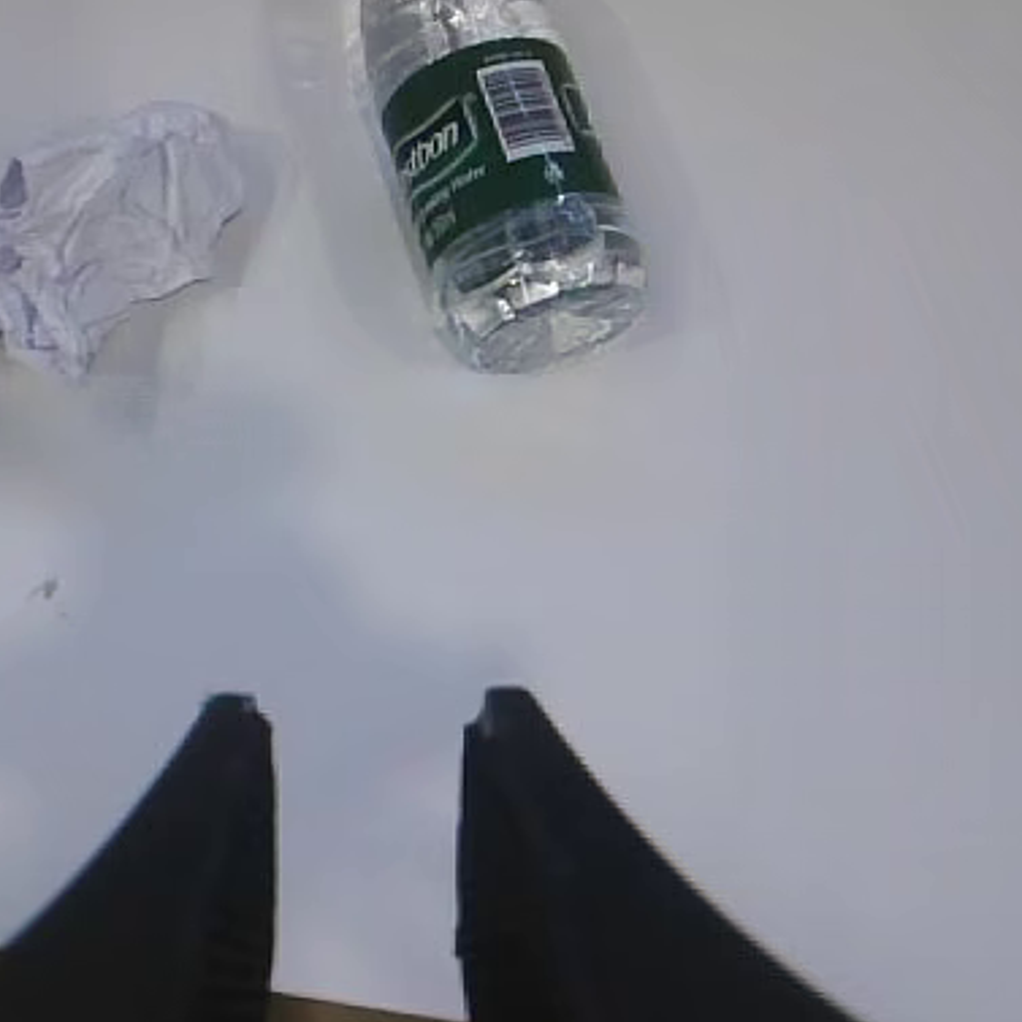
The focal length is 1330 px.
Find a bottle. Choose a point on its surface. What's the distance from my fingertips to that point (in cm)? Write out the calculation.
Where the fingertips would meet: pixel (362, 733), depth ≈ 12.1 cm
Bottle: pixel (511, 199), depth ≈ 37.5 cm
Ahead = object depth - fingertip depth = 37.5 - 12.1 = 25.4 cm
Right of the fingertips ≈ 3.9 cm
Down from the fingertips ≈ -9.7 cm
Distance = √(ahead² + right² + down²) = √(25.4² + 3.9² + (-9.7)²) = 27.5 cm
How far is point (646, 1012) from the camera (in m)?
0.071
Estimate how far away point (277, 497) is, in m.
0.403
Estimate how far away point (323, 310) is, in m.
0.424
